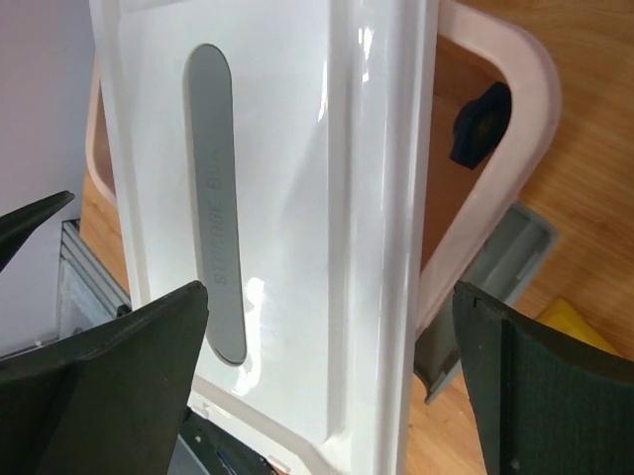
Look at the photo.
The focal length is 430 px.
> How far to the side of the end effector does the lid lie?
0.029 meters to the left
> How far away along the pointing direction is the lid from the gripper fingertips?
~0.086 meters
